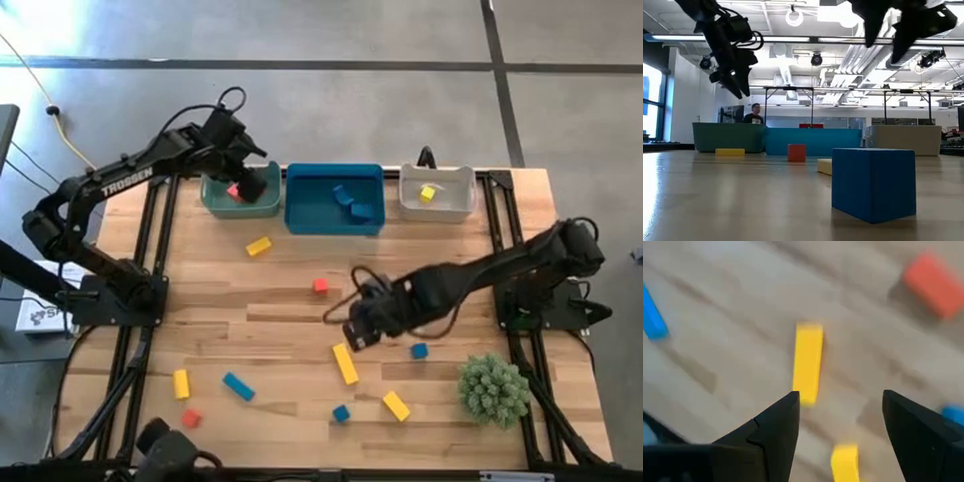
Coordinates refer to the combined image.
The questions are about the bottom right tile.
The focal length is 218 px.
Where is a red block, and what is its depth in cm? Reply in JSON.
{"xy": [937, 283], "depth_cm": 20.3}
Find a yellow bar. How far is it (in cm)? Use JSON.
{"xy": [807, 363], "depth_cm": 25.4}
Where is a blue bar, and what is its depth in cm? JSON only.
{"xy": [645, 308], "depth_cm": 30.3}
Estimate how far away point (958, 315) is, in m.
0.217
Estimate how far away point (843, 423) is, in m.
0.273
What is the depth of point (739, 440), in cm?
6.0
